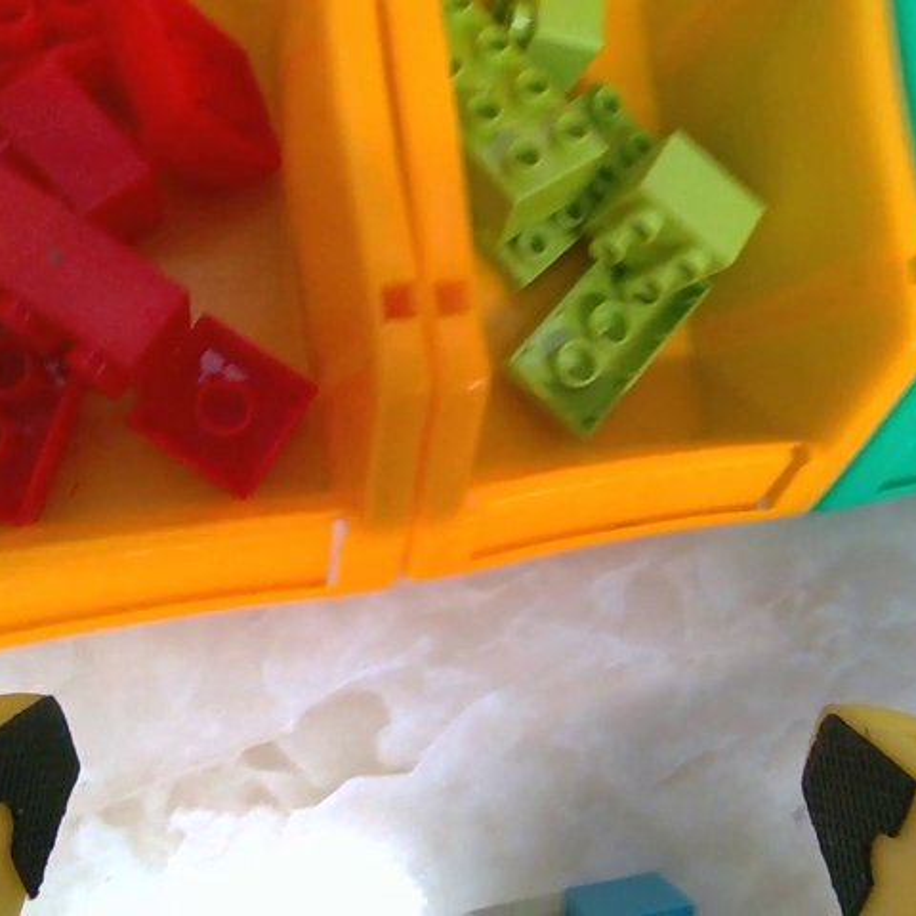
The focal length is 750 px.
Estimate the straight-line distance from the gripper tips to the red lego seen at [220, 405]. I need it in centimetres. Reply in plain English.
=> Straight-line range from the fingertips to the red lego seen at [220, 405]: 11cm.
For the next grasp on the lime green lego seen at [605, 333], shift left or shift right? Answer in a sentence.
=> In the photo, the lime green lego seen at [605, 333] is found to the right of the gripper.
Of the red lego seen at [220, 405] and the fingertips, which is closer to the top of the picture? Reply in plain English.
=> The red lego seen at [220, 405] is closer to the top edge than the fingertips.
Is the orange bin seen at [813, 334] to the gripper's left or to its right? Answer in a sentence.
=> Compared with the jaws, the orange bin seen at [813, 334] is off to the right.
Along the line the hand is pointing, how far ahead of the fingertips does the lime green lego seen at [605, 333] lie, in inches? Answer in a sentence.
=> Moving straight along its axis, the tool tip reaches the level of the lime green lego seen at [605, 333] after 6in.
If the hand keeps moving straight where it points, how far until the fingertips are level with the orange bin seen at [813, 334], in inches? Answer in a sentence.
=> Only counting the approach direction, the orange bin seen at [813, 334] is forward of the fingertip plane by 5in.
